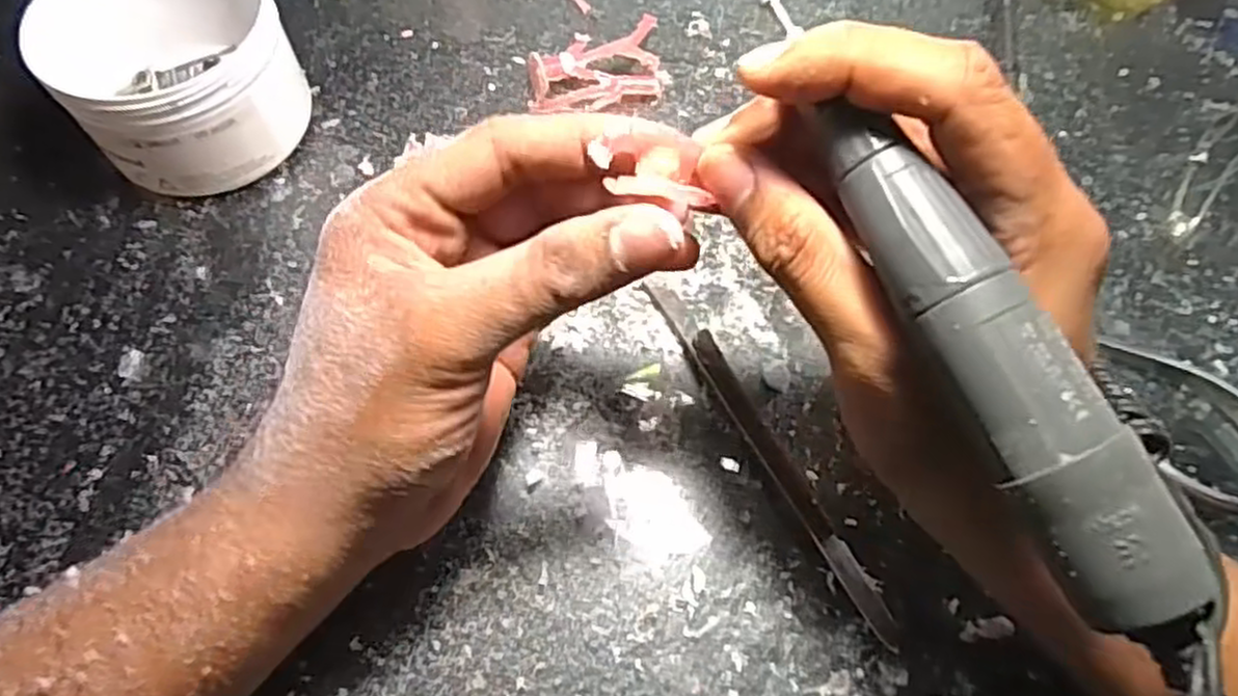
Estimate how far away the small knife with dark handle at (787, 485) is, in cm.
28.6
